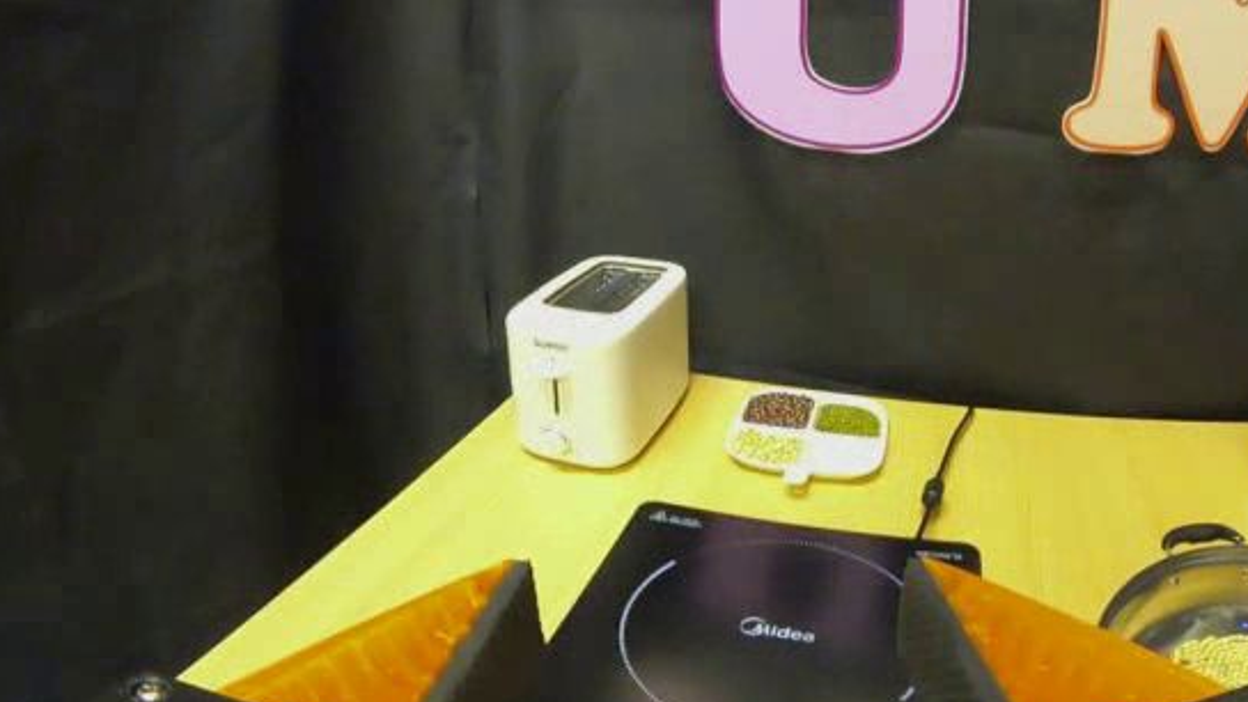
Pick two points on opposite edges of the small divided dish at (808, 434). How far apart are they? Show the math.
Real size ≈ 16.0 cm
Edges: (728, 437), (886, 437)
Size in the image = 886 − 728 = 158 px
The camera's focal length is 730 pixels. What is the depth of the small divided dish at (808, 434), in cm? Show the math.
Depth = focal length × real size / size in the image = 730 × 16.0 / 158 = 73.9 cm
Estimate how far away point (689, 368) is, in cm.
81.4
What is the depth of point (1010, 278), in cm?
73.8
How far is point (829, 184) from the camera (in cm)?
77.4
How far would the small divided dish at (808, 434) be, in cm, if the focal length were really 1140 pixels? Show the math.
Depth = focal length × real size / size in the image = 1140 × 16.0 / 158 = 115.4 cm
